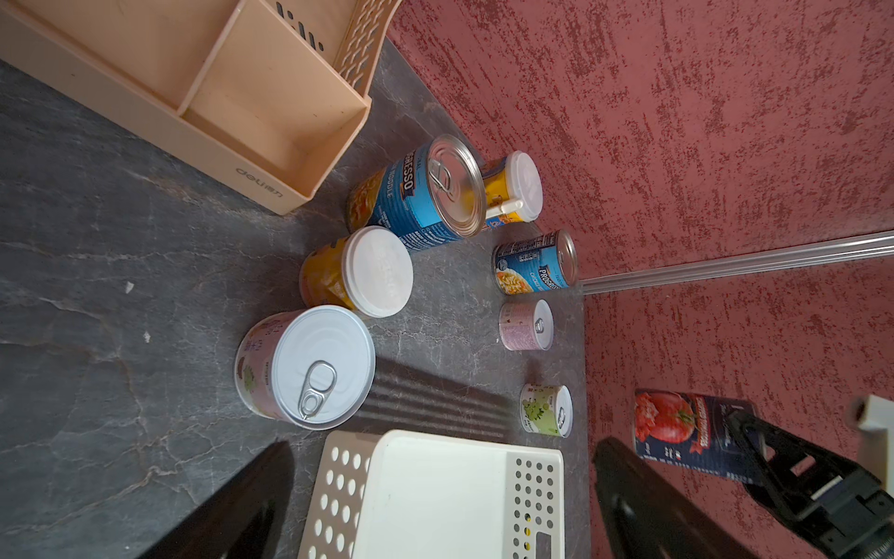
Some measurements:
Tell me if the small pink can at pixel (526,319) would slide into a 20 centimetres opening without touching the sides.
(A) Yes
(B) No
(A) Yes

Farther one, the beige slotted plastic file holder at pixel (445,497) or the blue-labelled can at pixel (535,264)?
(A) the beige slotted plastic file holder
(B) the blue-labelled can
(B) the blue-labelled can

